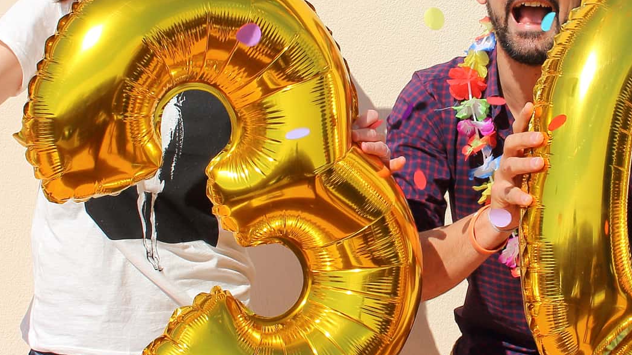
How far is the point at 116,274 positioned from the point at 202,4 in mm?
604

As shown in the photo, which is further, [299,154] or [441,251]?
[441,251]

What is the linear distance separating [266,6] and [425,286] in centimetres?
64

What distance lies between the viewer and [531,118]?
136cm

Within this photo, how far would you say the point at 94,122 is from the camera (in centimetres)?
128

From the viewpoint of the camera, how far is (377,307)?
1.39 meters

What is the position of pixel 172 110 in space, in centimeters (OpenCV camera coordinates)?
(-29, -14, 171)

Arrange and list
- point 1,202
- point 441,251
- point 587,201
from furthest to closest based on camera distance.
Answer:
point 1,202
point 441,251
point 587,201

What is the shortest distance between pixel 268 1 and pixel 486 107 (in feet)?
2.22

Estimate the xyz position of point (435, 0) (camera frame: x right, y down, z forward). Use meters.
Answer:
(0.35, -0.52, 2.39)

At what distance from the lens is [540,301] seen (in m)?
1.29

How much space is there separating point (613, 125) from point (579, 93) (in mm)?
74

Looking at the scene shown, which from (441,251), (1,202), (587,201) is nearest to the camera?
(587,201)

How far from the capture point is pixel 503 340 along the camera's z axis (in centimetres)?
186

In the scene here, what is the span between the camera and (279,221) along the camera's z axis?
139cm

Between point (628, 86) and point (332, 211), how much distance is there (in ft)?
1.73

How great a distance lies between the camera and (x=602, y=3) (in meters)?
1.34

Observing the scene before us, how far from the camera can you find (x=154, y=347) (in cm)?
134

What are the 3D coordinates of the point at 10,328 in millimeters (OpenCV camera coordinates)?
(-852, 421, 2497)

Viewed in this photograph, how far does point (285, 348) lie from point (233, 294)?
1.24 ft

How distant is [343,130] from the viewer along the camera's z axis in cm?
139

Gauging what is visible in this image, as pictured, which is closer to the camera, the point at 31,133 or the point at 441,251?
the point at 31,133
